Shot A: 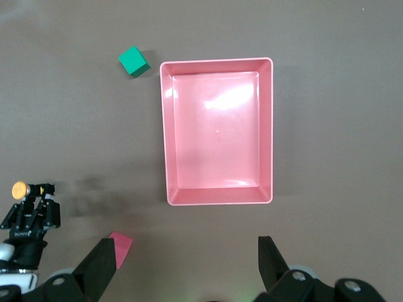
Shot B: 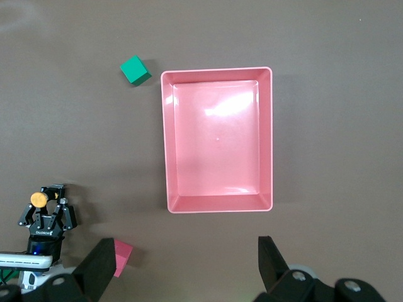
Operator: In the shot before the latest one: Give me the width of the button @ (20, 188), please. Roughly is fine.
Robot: 4 centimetres
